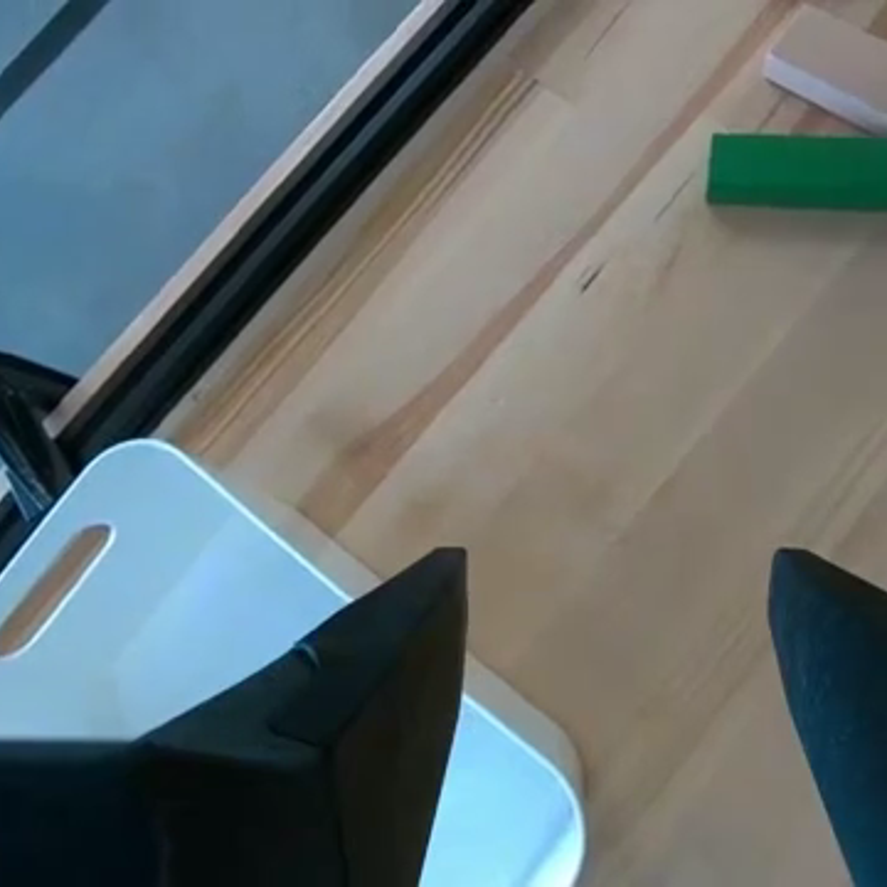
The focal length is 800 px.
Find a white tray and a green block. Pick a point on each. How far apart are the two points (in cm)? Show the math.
White tray: at (200, 592), depth ≈ 32.4 cm
Green block: at (769, 171), depth ≈ 31.3 cm
Difference in the image plane ≈ 28.4 cm
Depth difference = 32.4 − 31.3 = 1.1 cm
Total distance = √(difference in the image plane² + depth difference²) = √(28.4² + 1.1²) = 28.4 cm
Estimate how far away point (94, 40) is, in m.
1.480
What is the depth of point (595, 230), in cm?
33.4
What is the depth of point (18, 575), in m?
0.257
